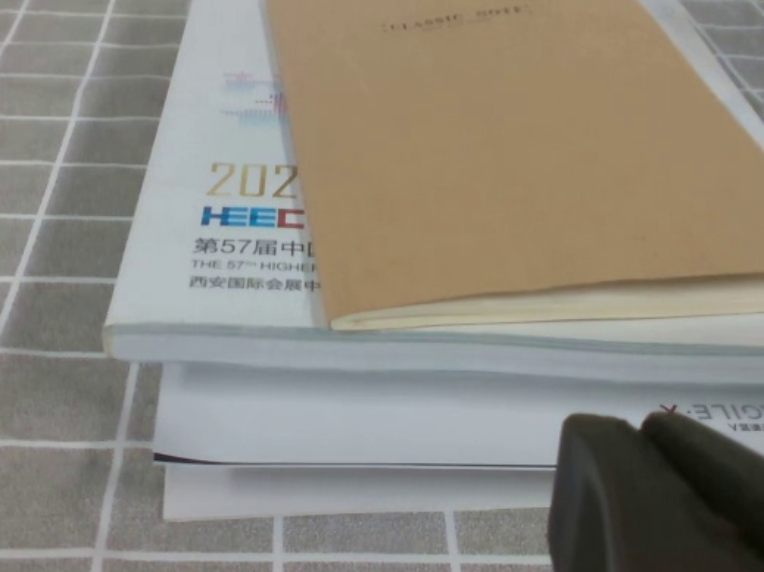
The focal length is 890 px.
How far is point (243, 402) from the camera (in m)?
0.25
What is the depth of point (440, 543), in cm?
24.5
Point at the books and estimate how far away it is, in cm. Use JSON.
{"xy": [412, 208], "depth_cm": 27.5}
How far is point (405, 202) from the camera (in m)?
0.28
